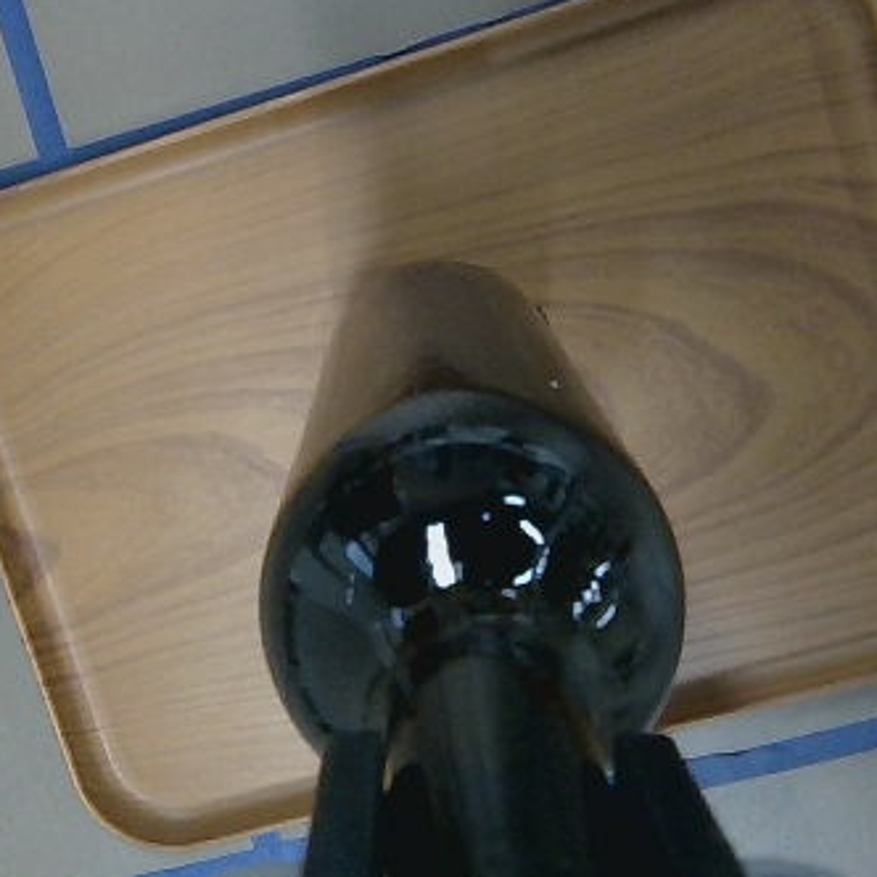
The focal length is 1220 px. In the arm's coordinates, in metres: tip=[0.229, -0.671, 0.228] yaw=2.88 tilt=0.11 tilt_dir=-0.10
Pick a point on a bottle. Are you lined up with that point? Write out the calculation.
Bottle: pixel (476, 569)
Spot straight below the gripper: (521, 462)
Error right in the picture ≈ -0.005 m
Error up in the picture ≈ 0.023 m (as if seen from straight overhead; perspective puts the point's pixel below the landing spot)
Picture right, in the arm's axes = (cos(yaw), sin(yaw)) = (cos(2.88), sin(2.88)) = (-0.966, 0.259)
Picture up, in the arm's axes = (-sin(yaw), cos(yaw)) = (-0.259, -0.966)
Move = error right × picture right + error up × picture up = -0.005 × (-0.966, 0.259) + 0.023 × (-0.259, -0.966) = (-0.001, -0.024) m
Goal = tip + move = (0.229, -0.671) + (-0.001, -0.024) = (0.228, -0.695) m
Distance to move = √((-0.001)² + (-0.024)²) = 0.024 m
Lined up (within 0.02 m)? 0.024 ≥ 0.02, so no
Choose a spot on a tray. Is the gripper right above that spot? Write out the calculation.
Tray: pixel (711, 262)
Spot straight below the gripper: (521, 462)
Error right in the picture ≈ 0.057 m
Error up in the picture ≈ 0.064 m
Picture right, in the arm's axes = (cos(yaw), sin(yaw)) = (cos(2.88), sin(2.88)) = (-0.966, 0.259)
Picture up, in the arm's axes = (-sin(yaw), cos(yaw)) = (-0.259, -0.966)
Move = error right × picture right + error up × picture up = 0.057 × (-0.966, 0.259) + 0.064 × (-0.259, -0.966) = (-0.072, -0.047) m
Goal = tip + move = (0.229, -0.671) + (-0.072, -0.047) = (0.157, -0.718) m
Distance to move = √((-0.072)² + (-0.047)²) = 0.086 m
Lined up (within 0.02 m)? 0.086 ≥ 0.02, so no
